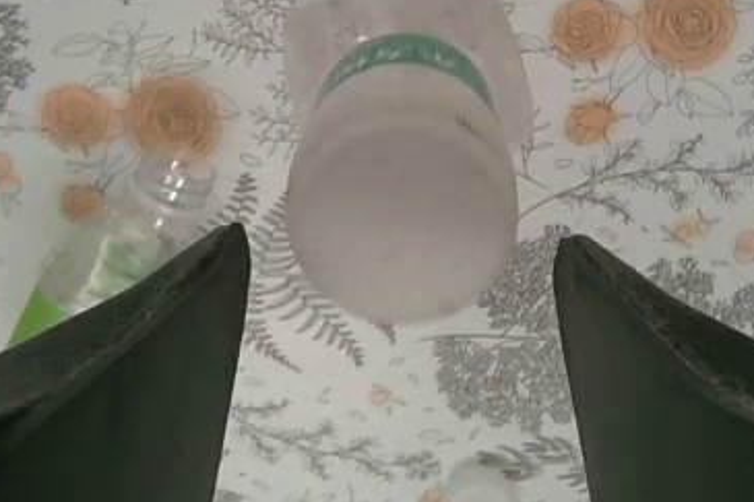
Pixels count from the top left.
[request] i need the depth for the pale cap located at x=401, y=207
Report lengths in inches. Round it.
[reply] Maybe 5 inches.
